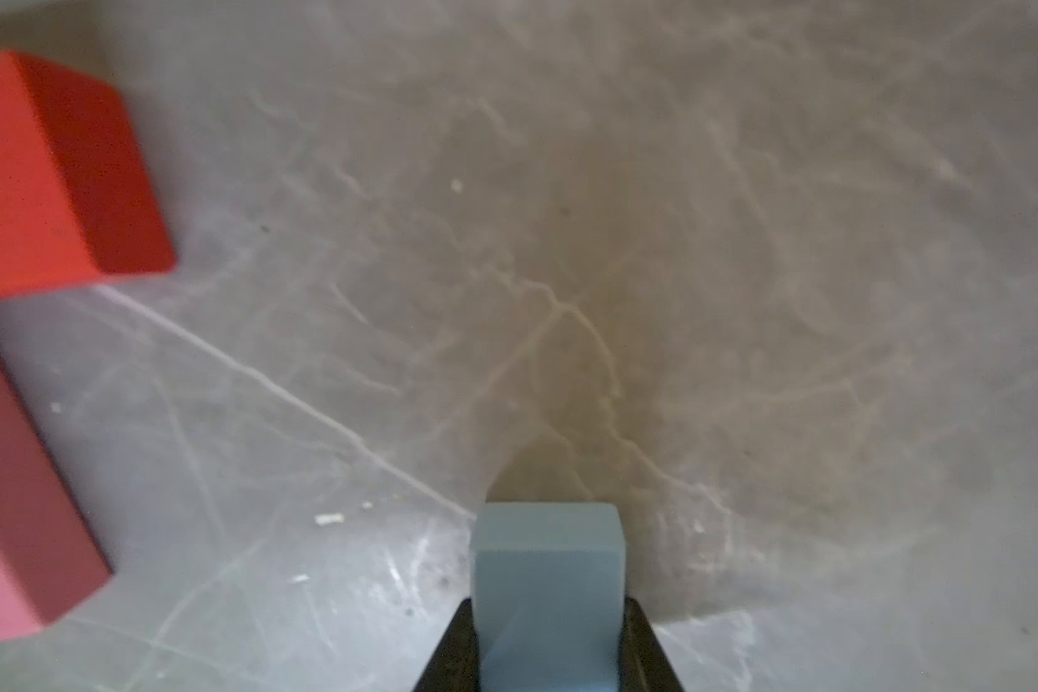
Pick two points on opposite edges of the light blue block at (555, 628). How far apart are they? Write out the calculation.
Physical size ~ 2.7 cm
Edge pixels: (475, 628), (620, 628)
Size in the image = 620 - 475 = 145 px
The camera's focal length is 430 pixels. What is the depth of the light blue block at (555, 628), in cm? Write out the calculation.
Distance = focal length * physical size / size in the image = 430 * 2.7 / 145 = 8.0 cm
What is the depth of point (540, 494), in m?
0.092
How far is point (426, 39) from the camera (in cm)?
7.2
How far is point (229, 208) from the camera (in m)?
0.079
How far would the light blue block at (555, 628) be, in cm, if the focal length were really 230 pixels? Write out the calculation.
Distance = focal length * physical size / size in the image = 230 * 2.7 / 145 = 4.3 cm
